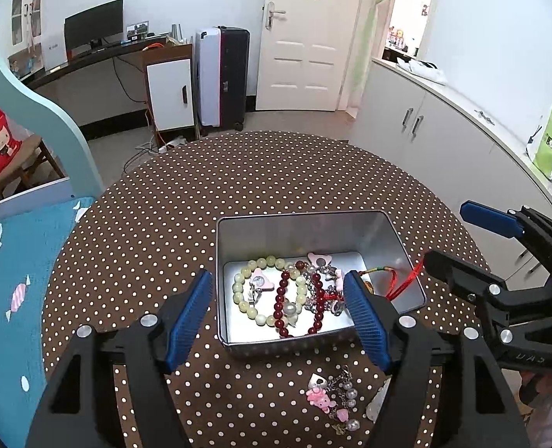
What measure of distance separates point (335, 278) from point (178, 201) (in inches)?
7.91

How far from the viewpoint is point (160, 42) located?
0.97 metres

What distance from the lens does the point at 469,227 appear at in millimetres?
713

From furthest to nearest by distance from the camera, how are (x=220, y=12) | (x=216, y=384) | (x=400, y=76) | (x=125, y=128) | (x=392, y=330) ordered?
(x=125, y=128) → (x=220, y=12) → (x=400, y=76) → (x=216, y=384) → (x=392, y=330)

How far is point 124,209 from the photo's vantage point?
0.26 m

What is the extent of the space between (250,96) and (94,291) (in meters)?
2.13

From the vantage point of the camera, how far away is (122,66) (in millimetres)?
1320

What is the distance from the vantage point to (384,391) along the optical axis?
0.485ft

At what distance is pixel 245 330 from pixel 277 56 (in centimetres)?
207.4

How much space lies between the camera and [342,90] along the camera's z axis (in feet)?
6.67

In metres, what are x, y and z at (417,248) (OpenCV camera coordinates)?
(0.176, 0.032, 0.262)

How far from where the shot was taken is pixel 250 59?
1657mm

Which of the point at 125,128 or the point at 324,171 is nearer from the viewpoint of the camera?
the point at 324,171

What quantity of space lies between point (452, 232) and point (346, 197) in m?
0.18

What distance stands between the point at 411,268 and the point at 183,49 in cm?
145.9

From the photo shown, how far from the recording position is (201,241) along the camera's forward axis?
242 millimetres

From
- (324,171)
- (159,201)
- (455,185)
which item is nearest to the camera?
(159,201)

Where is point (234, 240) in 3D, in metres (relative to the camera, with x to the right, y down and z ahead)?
(-0.035, 0.014, 0.199)

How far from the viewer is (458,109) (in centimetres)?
62.9

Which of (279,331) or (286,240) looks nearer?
(279,331)

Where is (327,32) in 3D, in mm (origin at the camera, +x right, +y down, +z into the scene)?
(444, -1638, 1528)

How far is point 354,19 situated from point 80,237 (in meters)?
2.38
